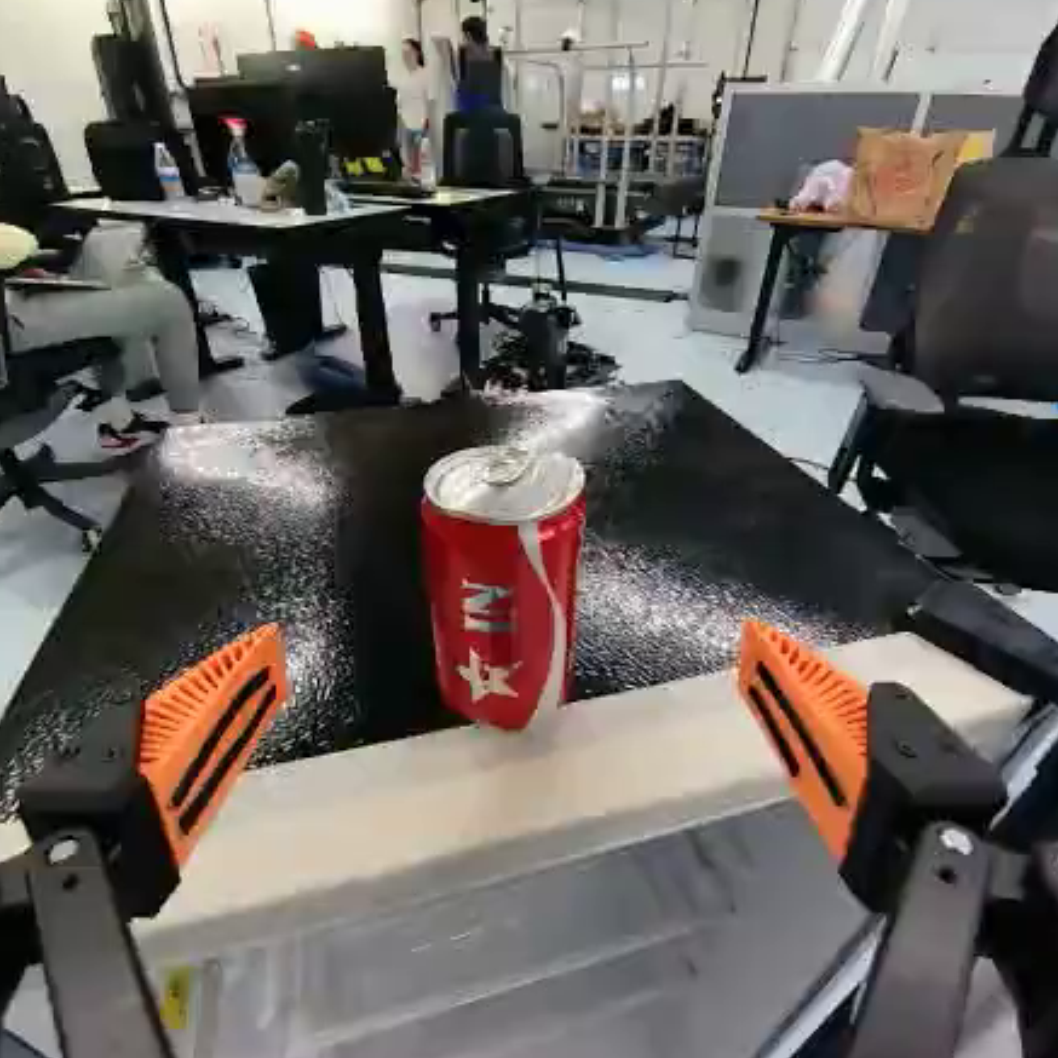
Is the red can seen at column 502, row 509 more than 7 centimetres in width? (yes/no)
no

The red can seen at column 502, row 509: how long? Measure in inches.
Somewhere around 4.2 inches.

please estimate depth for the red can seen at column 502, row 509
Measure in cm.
The camera is 18.1 centimetres from the red can seen at column 502, row 509.

